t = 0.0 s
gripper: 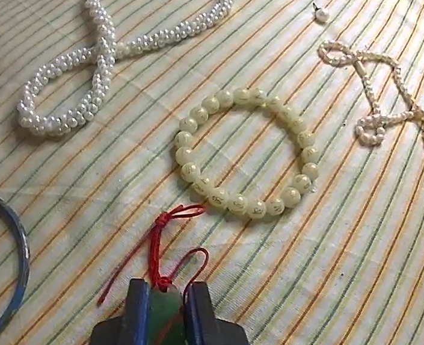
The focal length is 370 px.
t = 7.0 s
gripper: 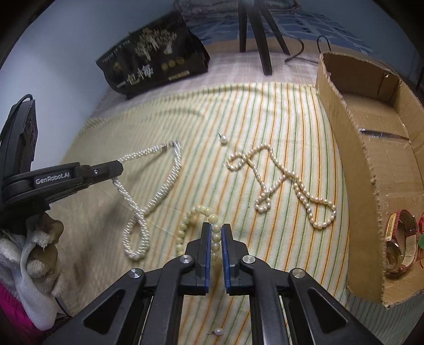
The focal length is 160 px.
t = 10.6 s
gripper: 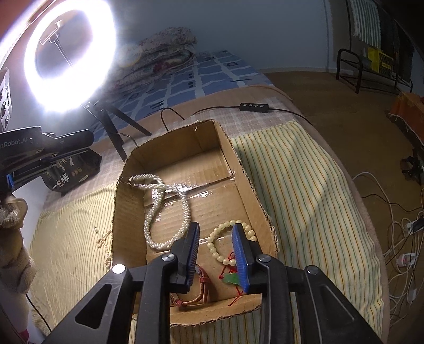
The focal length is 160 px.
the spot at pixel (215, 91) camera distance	495 mm.
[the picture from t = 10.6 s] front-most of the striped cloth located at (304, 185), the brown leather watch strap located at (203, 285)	The brown leather watch strap.
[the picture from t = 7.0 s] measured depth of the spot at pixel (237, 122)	190 mm.
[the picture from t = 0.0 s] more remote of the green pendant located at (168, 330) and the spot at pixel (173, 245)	The spot at pixel (173, 245).
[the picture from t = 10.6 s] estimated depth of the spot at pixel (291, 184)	217 mm.
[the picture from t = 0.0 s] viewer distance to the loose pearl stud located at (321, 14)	208 mm.
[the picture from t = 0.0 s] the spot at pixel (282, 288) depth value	131 mm.
